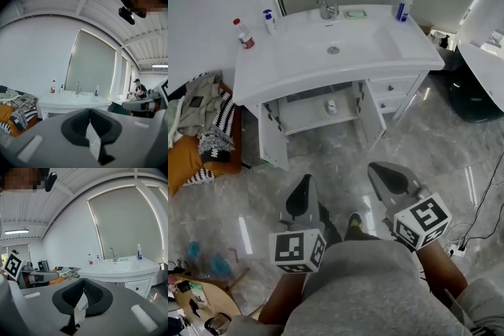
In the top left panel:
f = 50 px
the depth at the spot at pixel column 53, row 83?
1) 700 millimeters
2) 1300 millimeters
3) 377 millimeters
1)
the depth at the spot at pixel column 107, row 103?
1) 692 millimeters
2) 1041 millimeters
1)
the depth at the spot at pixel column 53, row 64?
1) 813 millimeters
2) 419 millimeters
1)
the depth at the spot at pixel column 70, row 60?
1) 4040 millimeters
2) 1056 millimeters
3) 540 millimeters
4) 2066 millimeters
2)
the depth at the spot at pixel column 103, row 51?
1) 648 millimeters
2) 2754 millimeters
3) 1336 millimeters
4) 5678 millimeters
3)
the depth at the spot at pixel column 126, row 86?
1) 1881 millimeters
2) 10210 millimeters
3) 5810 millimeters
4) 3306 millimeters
1)
